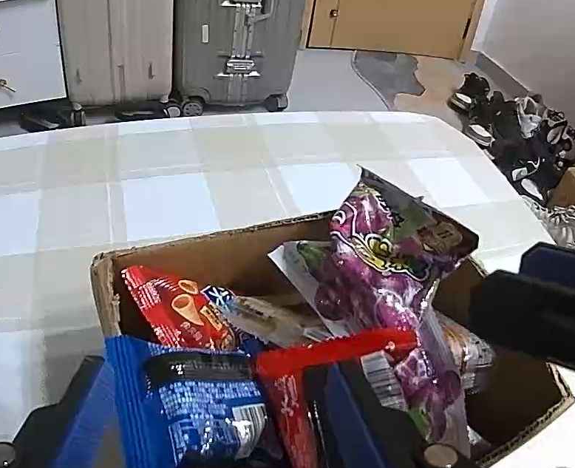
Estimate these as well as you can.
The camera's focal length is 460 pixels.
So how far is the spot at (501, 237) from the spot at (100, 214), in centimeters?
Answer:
About 38.8 centimeters, straight-line.
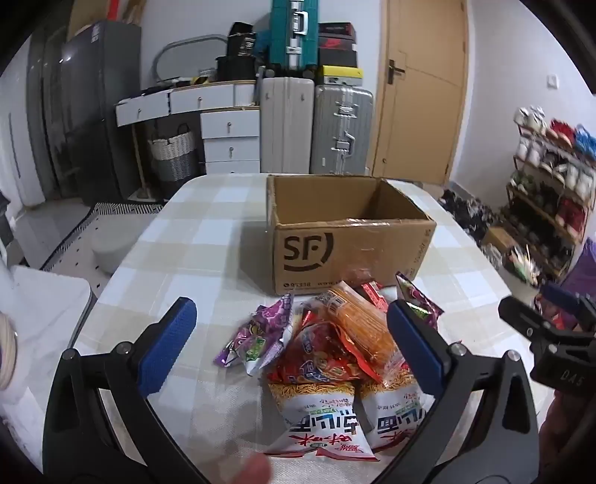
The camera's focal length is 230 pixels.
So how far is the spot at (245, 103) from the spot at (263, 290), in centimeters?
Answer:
About 121.6 centimeters, straight-line.
